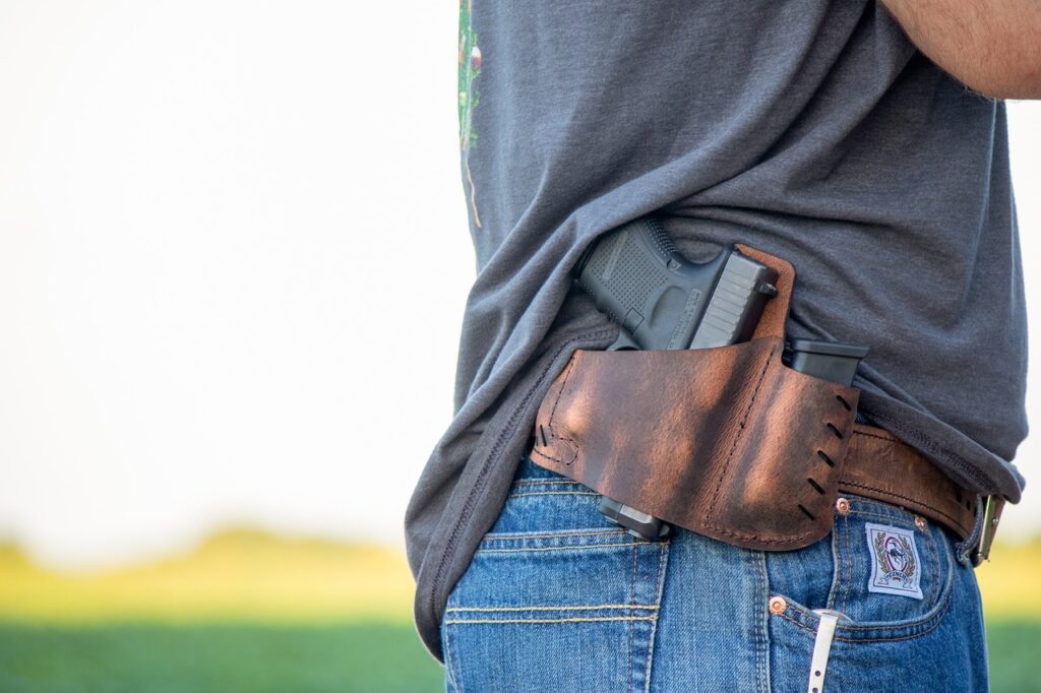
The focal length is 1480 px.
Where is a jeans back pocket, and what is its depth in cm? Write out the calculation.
Position in the image: (553, 596)
Opposite edges: (466, 688), (617, 529)
Size in pixels = sqrt((617 - 466)^2 + (688 - 529)^2) = 219 px
True size ≈ 12.1 cm
Distance = focal length * true size / size in pixels = 1480 * 12.1 / 219 = 81.8 cm
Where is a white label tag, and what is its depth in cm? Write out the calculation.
Position in the image: (894, 561)
Opposite edges: (880, 524), (906, 595)
Size in pixels = sqrt((906 - 880)^2 + (595 - 524)^2) = 76 px
True size ≈ 4.1 cm
Distance = focal length * true size / size in pixels = 1480 * 4.1 / 76 = 79.8 cm
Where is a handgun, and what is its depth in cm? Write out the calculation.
Position in the image: (670, 307)
Opposite edges: (643, 538), (664, 229)
Size in pixels = sqrt((664 - 643)^2 + (538 - 229)^2) = 310 px
True size ≈ 17.9 cm
Distance = focal length * true size / size in pixels = 1480 * 17.9 / 310 = 85.5 cm
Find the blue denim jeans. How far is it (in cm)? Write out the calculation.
Position in the image: (708, 606)
Opposite edges: (449, 597), (979, 614)
Size in pixels = sqrt((979 - 449)^2 + (614 - 597)^2) = 530 px
True size ≈ 28.7 cm
Distance = focal length * true size / size in pixels = 1480 * 28.7 / 530 = 80.1 cm
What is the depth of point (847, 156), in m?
0.861
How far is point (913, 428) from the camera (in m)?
0.832
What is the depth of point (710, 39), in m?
0.850
